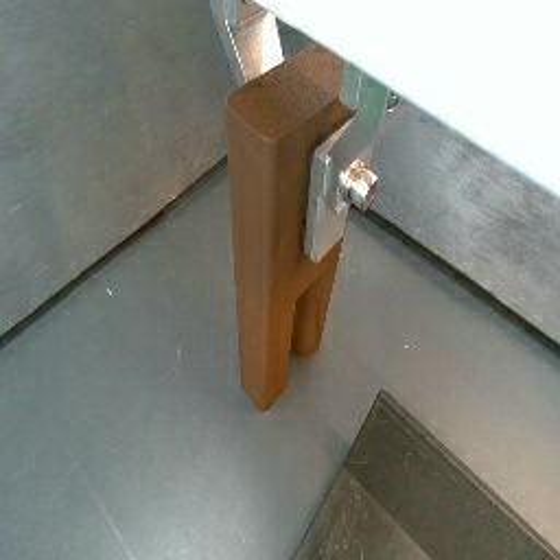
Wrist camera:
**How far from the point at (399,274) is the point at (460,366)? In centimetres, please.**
The distance is about 6.8 centimetres.

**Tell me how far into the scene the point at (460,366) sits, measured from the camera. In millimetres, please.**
The depth is 235 millimetres.

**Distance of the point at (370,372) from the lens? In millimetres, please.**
The camera is 232 millimetres from the point at (370,372).

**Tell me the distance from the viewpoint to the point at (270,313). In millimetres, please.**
Estimated at 166 millimetres.

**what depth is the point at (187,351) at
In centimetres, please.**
Roughly 23.6 centimetres.

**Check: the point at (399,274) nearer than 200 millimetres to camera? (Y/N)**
N

